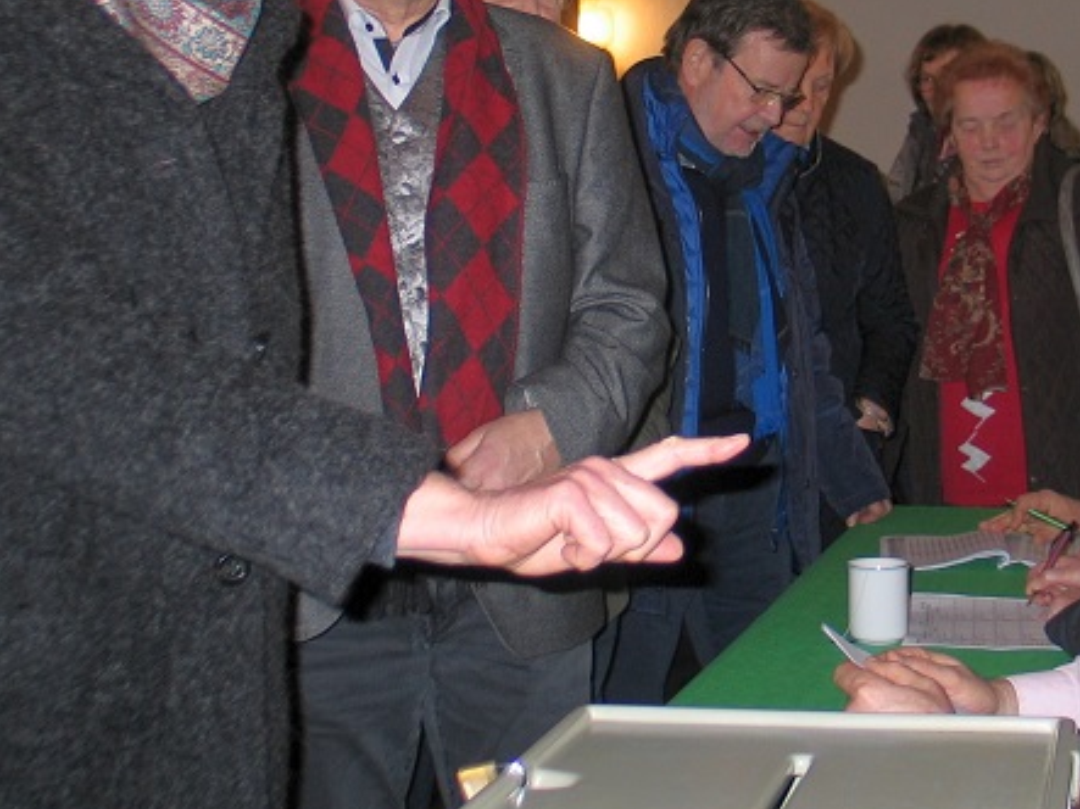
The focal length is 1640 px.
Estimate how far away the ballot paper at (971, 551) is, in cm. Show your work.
Edge pixels: (878, 553), (1043, 546)
Actual span ≈ 28.0 cm
Span in the image = √((1043 - 878)² + (553 - 546)²) = 165 px
Depth = focal length × actual span / span in the image = 1640 × 28.0 / 165 = 278.3 cm
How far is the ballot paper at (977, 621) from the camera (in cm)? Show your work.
Edge pixels: (905, 635), (1052, 643)
Actual span ≈ 20.9 cm
Span in the image = √((1052 - 905)² + (643 - 635)²) = 147 px
Depth = focal length × actual span / span in the image = 1640 × 20.9 / 147 = 233.2 cm
